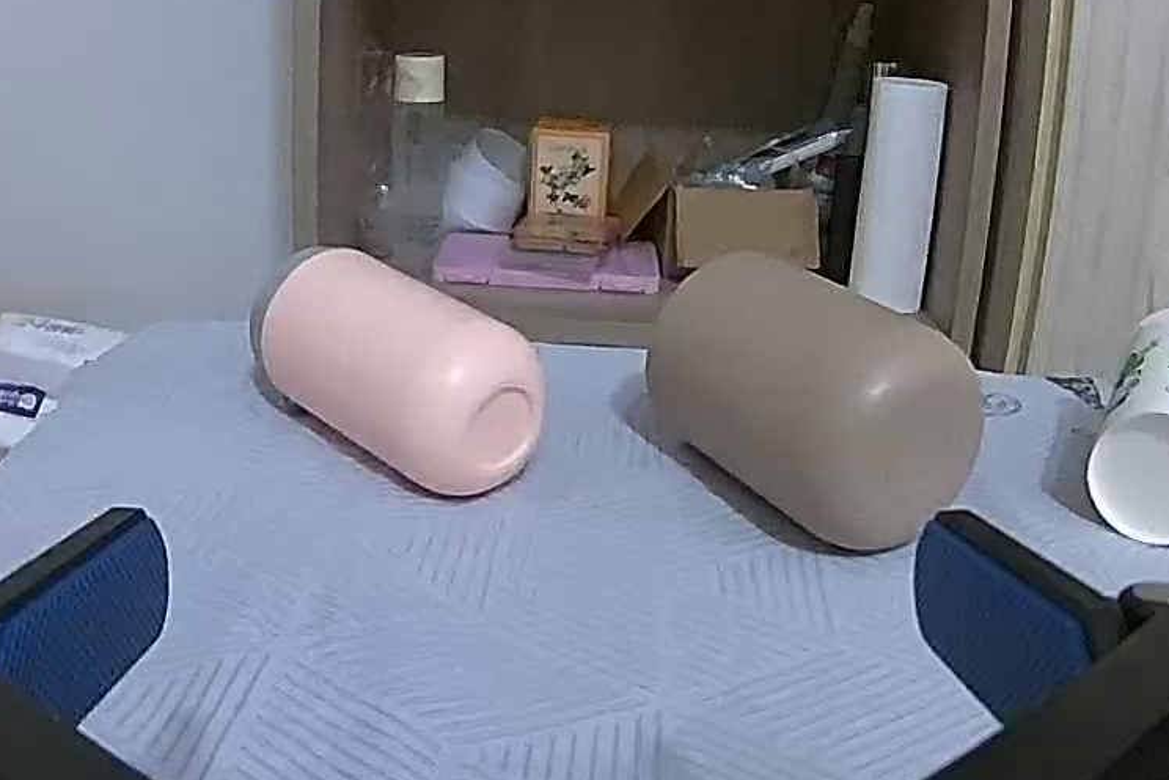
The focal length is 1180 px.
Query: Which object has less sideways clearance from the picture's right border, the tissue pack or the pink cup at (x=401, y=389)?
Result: the pink cup
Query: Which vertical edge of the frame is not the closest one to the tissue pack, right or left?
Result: right
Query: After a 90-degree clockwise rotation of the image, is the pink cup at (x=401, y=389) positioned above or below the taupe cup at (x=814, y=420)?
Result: above
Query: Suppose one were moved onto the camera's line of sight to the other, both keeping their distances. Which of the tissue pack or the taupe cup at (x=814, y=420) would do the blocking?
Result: the taupe cup
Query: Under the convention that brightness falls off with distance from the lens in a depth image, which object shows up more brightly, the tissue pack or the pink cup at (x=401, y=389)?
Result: the pink cup
